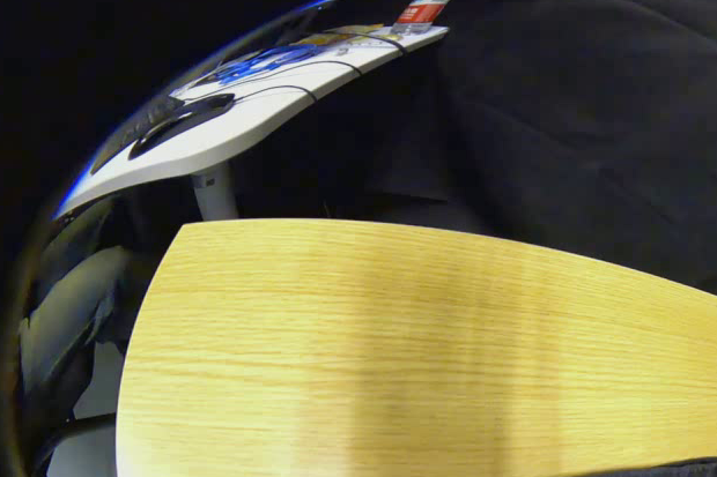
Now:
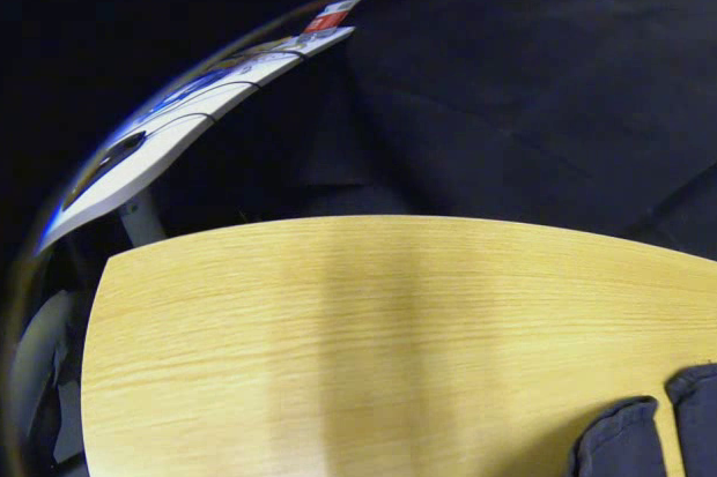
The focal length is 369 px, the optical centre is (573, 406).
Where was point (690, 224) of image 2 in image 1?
out of view
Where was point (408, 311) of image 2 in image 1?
[513, 349]
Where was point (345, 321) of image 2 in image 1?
[442, 350]
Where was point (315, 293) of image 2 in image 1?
[411, 312]
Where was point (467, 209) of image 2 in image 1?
[547, 241]
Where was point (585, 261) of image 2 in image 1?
[686, 316]
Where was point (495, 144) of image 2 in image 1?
[585, 179]
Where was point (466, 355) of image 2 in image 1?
[568, 404]
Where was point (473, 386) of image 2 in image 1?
[571, 439]
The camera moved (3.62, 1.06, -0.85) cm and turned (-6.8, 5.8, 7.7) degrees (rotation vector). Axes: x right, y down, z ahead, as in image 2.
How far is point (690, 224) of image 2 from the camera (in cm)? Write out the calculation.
In image 1: out of view, so can't triangulate
Depth: about 53.8 cm
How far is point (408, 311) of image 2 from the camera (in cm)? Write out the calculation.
In image 1: (513, 349)
Lens distortion: too large to triangulate
Depth: about 18.3 cm
